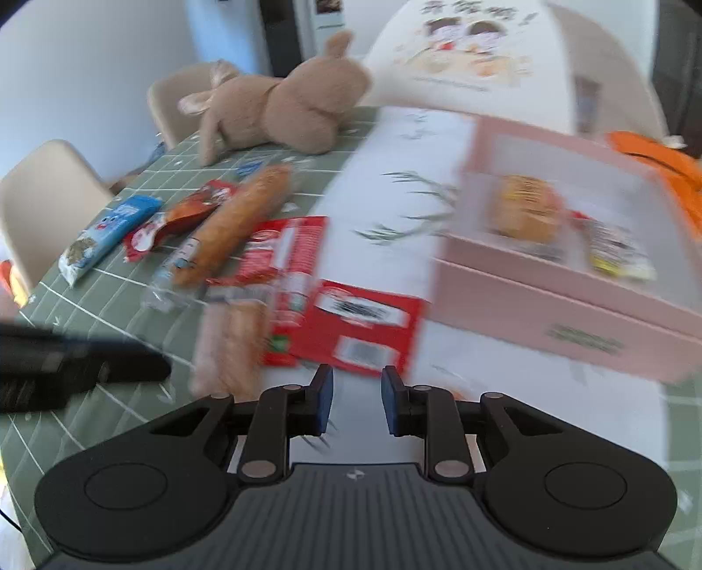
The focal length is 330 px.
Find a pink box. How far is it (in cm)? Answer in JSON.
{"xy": [574, 311], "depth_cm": 14.6}
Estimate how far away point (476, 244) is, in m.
0.149
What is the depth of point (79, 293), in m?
0.262
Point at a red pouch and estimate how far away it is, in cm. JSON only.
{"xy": [196, 206], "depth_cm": 28.4}
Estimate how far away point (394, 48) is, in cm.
40.7
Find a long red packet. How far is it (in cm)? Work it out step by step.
Position in the image: (354, 329)
Edge pixels: (304, 315), (413, 341)
Span in the image = √((413 - 304)² + (341 - 315)²) = 112 px
True span ≈ 7.0 cm
Distance = focal length · true span / span in the image = 330 · 7.0 / 112 = 20.6 cm
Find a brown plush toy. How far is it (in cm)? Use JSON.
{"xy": [298, 112], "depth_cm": 33.3}
